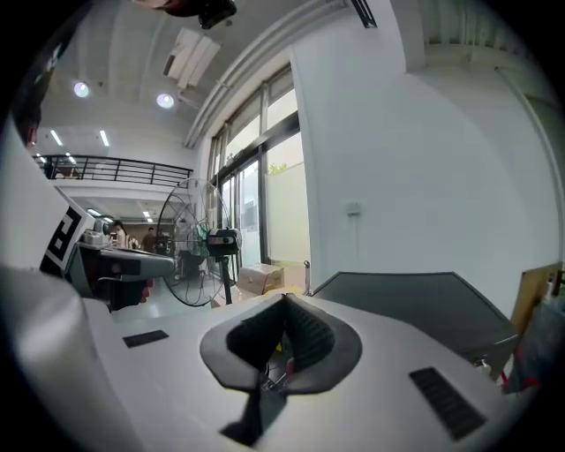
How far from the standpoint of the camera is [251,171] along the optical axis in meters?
2.485

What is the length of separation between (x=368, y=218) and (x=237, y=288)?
1605 millimetres

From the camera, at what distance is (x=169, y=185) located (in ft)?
12.812

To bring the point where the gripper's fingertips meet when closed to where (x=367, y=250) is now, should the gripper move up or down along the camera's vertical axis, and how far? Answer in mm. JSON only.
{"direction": "down", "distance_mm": 123}

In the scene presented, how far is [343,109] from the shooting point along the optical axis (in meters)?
1.003

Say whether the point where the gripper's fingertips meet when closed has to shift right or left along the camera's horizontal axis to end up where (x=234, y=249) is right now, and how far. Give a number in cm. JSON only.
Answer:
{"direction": "left", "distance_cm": 30.4}

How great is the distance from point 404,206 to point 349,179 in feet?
1.570

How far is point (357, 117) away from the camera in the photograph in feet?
3.063

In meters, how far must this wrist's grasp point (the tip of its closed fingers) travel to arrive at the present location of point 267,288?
1.448

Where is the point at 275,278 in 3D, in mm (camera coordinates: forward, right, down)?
(1507, -103, 602)

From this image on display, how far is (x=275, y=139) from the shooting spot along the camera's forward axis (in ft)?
6.646

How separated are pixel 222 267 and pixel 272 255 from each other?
4.127ft

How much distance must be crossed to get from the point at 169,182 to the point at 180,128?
221.5 centimetres

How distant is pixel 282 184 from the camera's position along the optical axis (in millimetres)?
1971

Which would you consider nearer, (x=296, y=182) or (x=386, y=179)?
(x=386, y=179)

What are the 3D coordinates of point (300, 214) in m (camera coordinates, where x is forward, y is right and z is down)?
(1.720, 0.207, -0.158)

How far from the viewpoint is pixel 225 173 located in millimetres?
3057

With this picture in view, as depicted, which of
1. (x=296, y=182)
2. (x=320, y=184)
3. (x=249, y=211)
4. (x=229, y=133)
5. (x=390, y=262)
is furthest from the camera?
(x=229, y=133)

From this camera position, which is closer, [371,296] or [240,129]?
[371,296]

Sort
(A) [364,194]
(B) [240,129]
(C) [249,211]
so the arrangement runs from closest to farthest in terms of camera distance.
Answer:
(A) [364,194]
(C) [249,211]
(B) [240,129]

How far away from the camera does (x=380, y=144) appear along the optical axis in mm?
833

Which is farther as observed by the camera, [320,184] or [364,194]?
[320,184]

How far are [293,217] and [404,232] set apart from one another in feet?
4.217

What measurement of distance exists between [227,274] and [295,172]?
61.08 inches

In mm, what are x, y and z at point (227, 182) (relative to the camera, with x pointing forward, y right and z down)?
(3127, -1443, -1131)

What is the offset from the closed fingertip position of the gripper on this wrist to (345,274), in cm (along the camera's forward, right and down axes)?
(58.4, 34.9, 21.6)

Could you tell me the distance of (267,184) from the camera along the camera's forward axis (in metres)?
2.201
